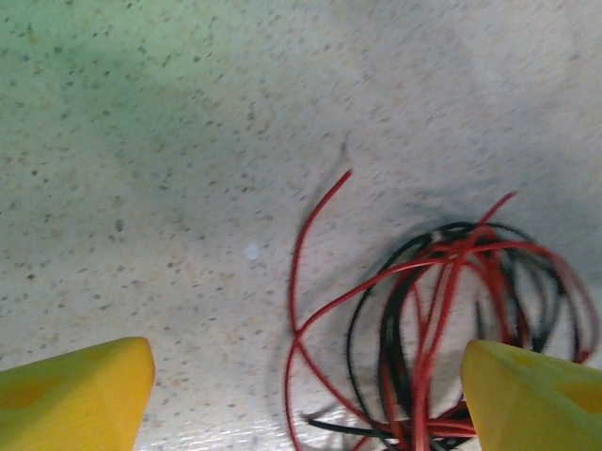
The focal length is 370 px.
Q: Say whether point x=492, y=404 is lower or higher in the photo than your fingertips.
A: Lower.
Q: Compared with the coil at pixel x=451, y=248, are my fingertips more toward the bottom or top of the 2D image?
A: Bottom.
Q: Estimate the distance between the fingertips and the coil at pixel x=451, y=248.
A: Approximately 138 mm.
